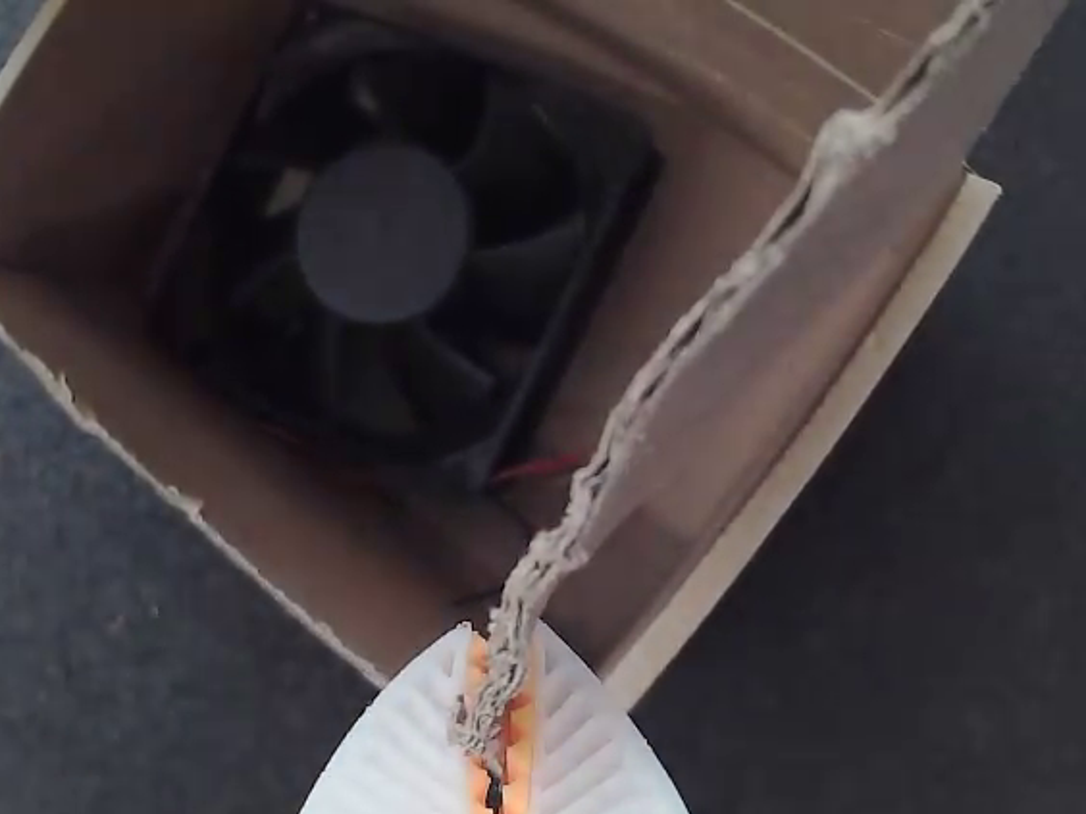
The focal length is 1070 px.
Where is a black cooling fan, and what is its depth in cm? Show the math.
Pixel: (407, 231)
Endpoints: (309, 442), (485, 65)
Apparent span = sqrt((485 - 309)^2 + (442 - 65)^2) = 416 px
Real span: about 9.9 cm
Depth = focal length * real span / apparent span = 1070 * 9.9 / 416 = 25.5 cm
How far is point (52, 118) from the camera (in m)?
0.20
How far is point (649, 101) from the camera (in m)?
0.24
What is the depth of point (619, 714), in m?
0.13
